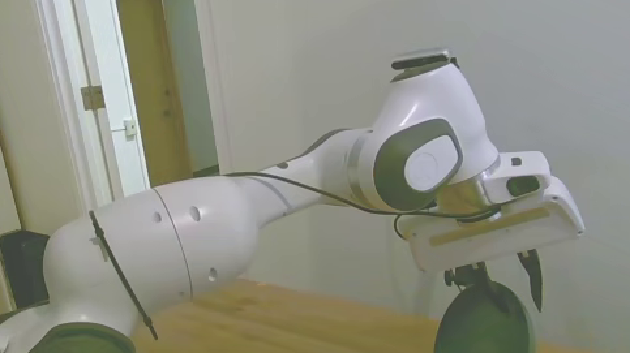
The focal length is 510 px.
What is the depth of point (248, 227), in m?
0.468
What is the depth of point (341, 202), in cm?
61.2
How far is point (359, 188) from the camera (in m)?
0.546
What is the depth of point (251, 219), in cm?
48.0
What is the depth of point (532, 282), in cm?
63.3
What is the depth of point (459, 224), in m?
0.624
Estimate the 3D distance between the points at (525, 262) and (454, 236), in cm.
8.8
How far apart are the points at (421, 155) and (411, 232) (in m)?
0.162
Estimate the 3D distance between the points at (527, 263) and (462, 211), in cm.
11.8
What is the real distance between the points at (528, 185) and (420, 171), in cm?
13.6
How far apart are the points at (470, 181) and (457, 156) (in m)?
0.050
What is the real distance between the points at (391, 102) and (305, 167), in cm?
12.5
